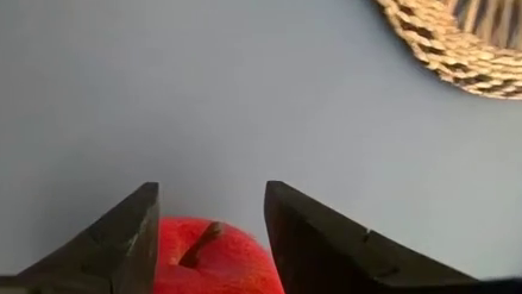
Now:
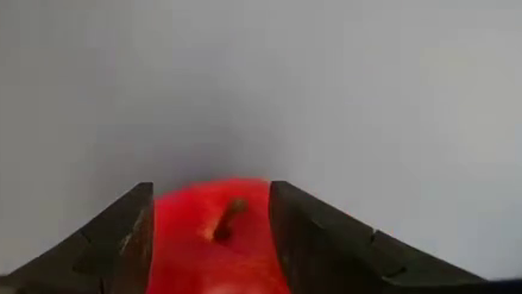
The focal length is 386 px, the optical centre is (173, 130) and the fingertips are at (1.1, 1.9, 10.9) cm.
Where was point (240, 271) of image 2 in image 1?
[216, 292]
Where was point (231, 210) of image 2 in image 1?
[206, 236]
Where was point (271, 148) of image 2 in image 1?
[217, 182]
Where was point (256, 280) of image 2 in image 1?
out of view
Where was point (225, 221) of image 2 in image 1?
[195, 250]
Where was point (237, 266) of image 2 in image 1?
[212, 287]
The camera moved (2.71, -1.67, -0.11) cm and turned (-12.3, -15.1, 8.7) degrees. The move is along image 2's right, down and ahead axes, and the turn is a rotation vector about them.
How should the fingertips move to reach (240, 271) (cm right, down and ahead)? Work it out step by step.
Match in image 1: (216, 292)
Lens distortion: small
Corrected for the turn = (216, 292) rotated by (12.3, 15.1, -8.7) degrees = (337, 193)
Disparity in x = 337 − 240 = 97 px
Pixels from centre = 337 − 173 = 164 px
Depth = (focal length × move right − pixels from centre × move ahead) ÷ disparity = (386 × 2.71 − 164 × (-0.11)) ÷ 97 = (1046.06 − (-18.04)) ÷ 97 = 1064.1 ÷ 97 = 11.0 cm
Right of the camera = (x − centre x) × depth ÷ focal length = (240 − 173) × 11.0 ÷ 386 = 1.9 cm
Down from the camera = (y − centre y) × depth ÷ focal length = (271 − 130) × 11.0 ÷ 386 = 4.0 cm
Offset = (right, down, depth) − fingertips = (1.9, 4.0, 11.0) − (1.1, 1.9, 10.9) = (0.8, 2.1, 0.1) cm
Between the fingers? no
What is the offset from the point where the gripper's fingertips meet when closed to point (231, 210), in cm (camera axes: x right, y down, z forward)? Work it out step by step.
Match in image 1: (206, 236)
Lens distortion: small
Corrected for the turn = (206, 236) rotated by (12.3, 15.1, -8.7) degrees = (321, 140)
Disparity in x = 321 − 231 = 90 px
Pixels from centre = 321 − 173 = 148 px
Depth = (focal length × move right − pixels from centre × move ahead) ÷ disparity = (386 × 2.71 − 148 × (-0.11)) ÷ 90 = (1046.06 − (-16.28)) ÷ 90 = 1062.34 ÷ 90 = 11.8 cm
Right of the camera = (x − centre x) × depth ÷ focal length = (231 − 173) × 11.8 ÷ 386 = 1.8 cm
Down from the camera = (y − centre y) × depth ÷ focal length = (210 − 130) × 11.8 ÷ 386 = 2.4 cm
Offset = (right, down, depth) − fingertips = (1.8, 2.4, 11.8) − (1.1, 1.9, 10.9) = (0.7, 0.5, 0.9) cm
Between the fingers? maybe
